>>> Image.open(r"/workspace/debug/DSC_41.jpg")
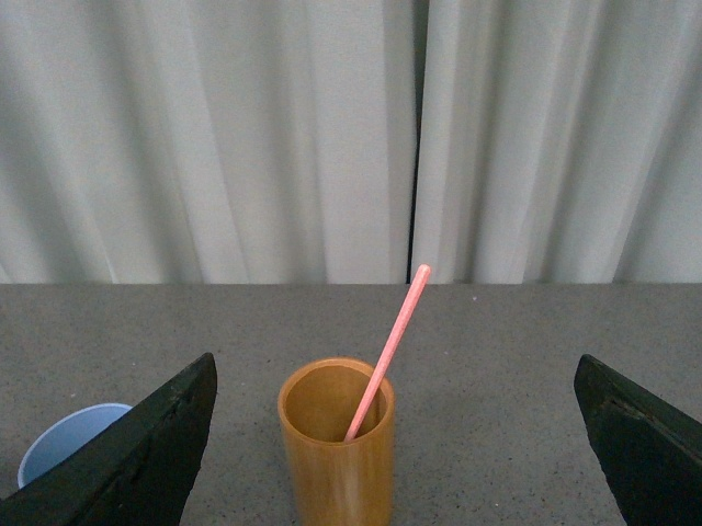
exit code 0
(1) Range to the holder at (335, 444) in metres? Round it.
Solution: 0.27 meters
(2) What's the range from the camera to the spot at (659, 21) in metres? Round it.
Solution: 0.48 meters
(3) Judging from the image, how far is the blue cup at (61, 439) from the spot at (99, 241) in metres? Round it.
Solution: 0.40 meters
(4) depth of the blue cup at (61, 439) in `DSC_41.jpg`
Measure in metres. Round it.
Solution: 0.32 meters
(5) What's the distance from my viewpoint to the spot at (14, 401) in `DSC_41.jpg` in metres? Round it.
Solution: 0.48 meters
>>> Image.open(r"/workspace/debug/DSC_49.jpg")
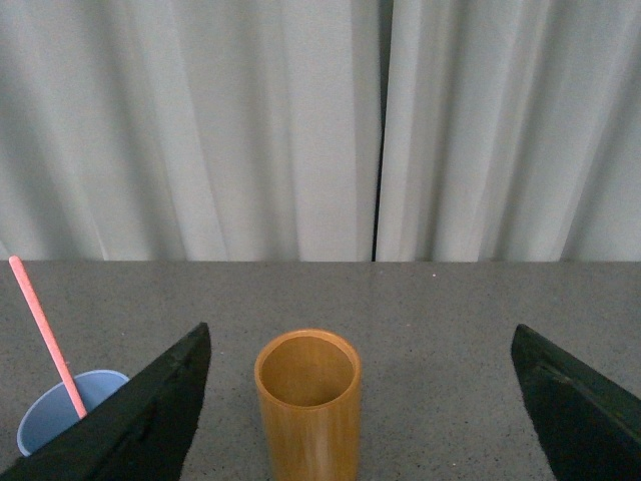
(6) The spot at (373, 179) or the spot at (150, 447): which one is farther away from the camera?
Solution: The spot at (373, 179)
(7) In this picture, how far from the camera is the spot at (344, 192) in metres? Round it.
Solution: 0.60 meters
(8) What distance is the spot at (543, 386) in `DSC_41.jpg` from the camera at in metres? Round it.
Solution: 0.48 meters
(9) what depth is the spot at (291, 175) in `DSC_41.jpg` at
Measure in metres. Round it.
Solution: 0.62 meters
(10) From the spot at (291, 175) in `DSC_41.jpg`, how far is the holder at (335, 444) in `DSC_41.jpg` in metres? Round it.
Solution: 0.43 meters
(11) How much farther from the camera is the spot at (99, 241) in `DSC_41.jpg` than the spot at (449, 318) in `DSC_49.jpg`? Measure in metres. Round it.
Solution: 0.11 meters
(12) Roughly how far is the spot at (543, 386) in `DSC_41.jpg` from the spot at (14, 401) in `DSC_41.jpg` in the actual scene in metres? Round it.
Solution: 0.59 meters
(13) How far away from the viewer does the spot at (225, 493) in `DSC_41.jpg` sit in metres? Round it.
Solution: 0.38 meters
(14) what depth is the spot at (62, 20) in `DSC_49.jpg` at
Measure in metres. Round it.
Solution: 0.50 meters
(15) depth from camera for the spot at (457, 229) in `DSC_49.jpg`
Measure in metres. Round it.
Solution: 0.65 meters
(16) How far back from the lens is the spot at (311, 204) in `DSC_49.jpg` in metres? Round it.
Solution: 0.63 meters
